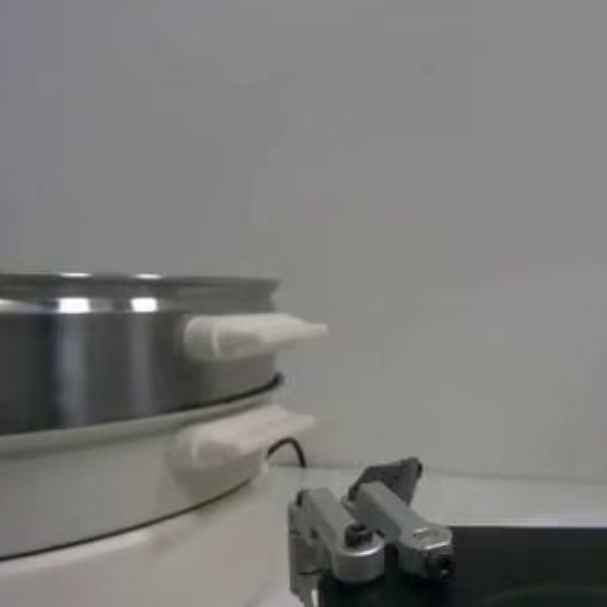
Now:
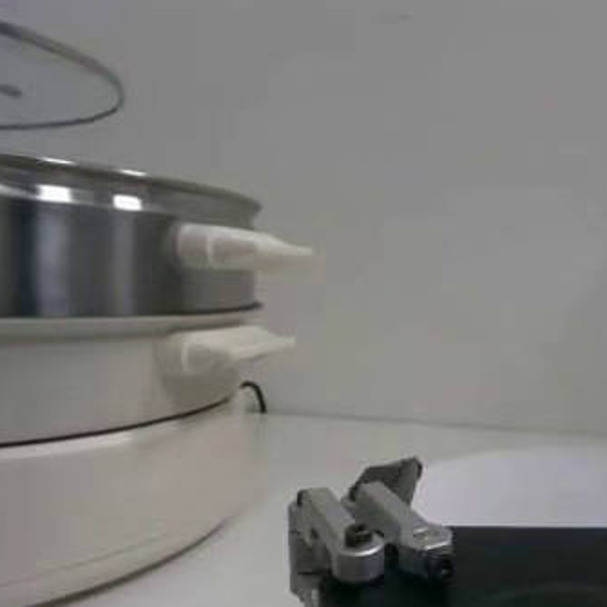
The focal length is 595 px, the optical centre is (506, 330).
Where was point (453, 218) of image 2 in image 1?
[482, 270]
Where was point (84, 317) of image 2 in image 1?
[98, 424]
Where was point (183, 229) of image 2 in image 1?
[189, 326]
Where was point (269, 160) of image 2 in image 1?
[301, 221]
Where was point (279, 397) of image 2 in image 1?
[318, 451]
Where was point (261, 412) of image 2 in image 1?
[301, 466]
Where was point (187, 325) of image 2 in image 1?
[200, 417]
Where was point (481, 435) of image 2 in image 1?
[515, 491]
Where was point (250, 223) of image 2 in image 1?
[269, 301]
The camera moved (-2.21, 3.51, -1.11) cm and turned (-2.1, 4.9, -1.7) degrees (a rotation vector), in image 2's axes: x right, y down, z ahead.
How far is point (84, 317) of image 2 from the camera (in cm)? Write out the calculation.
In image 1: (98, 424)
Lens distortion: small
Corrected for the turn = (98, 424) rotated by (2.1, -4.9, 1.7) degrees = (18, 394)
Disparity in y = 394 - 317 = 77 px
Pixels from centre = 394 - 330 = 64 px
Depth = (focal length * move down - pixels from centre * move ahead) / disparity = (595 * 3.51 - 64 * (-1.11)) / 77 = (2088.45 - (-71.04)) / 77 = 2159.49 / 77 = 28.0 cm
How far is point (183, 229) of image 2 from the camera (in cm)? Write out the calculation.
In image 1: (189, 326)
Lens distortion: small
Corrected for the turn = (189, 326) rotated by (2.1, -4.9, 1.7) degrees = (121, 293)
Disparity in y = 293 - 229 = 64 px
Pixels from centre = 293 - 330 = -37 px
Depth = (focal length * move down - pixels from centre * move ahead) / disparity = (595 * 3.51 - (-37) * (-1.11)) / 64 = (2088.45 - 41.07) / 64 = 2047.38 / 64 = 32.0 cm
